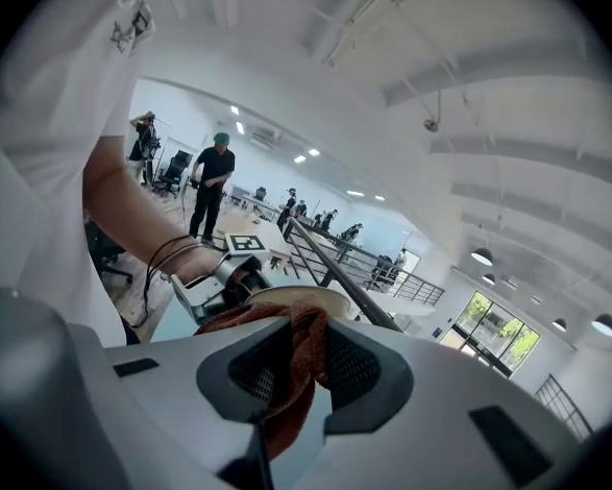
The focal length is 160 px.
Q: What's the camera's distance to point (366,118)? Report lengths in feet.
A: 7.1
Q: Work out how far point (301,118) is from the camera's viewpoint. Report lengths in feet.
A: 6.4
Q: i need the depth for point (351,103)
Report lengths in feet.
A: 6.6
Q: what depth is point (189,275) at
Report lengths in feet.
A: 0.6
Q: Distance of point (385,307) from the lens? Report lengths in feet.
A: 13.0
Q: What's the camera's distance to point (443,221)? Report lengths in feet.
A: 12.1
